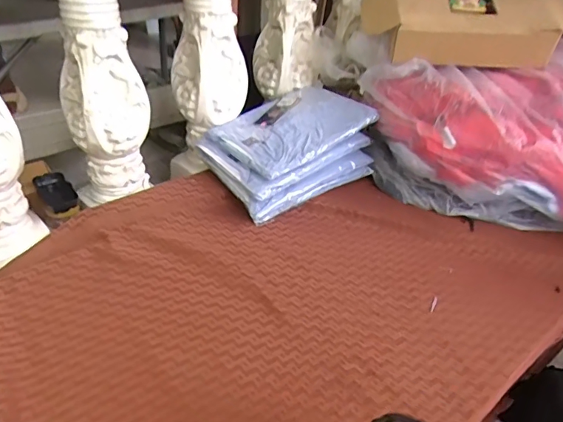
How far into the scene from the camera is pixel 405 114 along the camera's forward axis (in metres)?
0.790

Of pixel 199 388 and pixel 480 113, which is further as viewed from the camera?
pixel 480 113

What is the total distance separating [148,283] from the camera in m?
0.664

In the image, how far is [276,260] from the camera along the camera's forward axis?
72.7 cm

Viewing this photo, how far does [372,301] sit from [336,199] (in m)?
0.231

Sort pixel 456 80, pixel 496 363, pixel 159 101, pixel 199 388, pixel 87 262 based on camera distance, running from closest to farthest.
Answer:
pixel 199 388 → pixel 496 363 → pixel 87 262 → pixel 456 80 → pixel 159 101

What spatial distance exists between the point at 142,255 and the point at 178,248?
55 millimetres

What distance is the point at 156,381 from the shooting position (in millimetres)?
540

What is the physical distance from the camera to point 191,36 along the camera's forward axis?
2.678 feet

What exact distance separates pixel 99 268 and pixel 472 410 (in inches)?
21.01

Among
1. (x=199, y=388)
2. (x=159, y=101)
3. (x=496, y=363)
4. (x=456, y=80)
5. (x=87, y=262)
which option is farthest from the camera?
(x=159, y=101)

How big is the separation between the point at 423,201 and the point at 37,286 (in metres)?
0.646

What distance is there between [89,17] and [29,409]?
0.516 m

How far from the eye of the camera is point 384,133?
0.832 meters

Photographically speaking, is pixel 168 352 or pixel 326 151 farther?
pixel 326 151

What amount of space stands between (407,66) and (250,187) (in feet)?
1.149

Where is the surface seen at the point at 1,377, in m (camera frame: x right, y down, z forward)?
(-0.315, 0.187, 0.517)

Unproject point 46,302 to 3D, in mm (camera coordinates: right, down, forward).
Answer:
(-317, 123, 622)

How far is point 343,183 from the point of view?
0.870 meters

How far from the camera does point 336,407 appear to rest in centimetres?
53.4

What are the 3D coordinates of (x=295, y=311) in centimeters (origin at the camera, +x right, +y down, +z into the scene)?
(1.9, 14.1, 64.3)

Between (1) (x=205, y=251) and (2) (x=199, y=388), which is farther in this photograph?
(1) (x=205, y=251)

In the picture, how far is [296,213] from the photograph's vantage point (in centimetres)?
84.1
